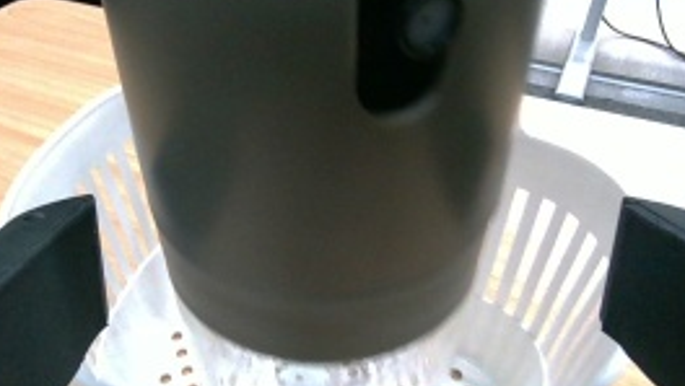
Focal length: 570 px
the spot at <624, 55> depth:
171.8 centimetres
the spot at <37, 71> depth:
38.6 centimetres
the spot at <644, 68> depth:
166.4 centimetres
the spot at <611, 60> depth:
170.3 centimetres
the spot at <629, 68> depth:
166.5 centimetres
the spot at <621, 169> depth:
31.4 centimetres
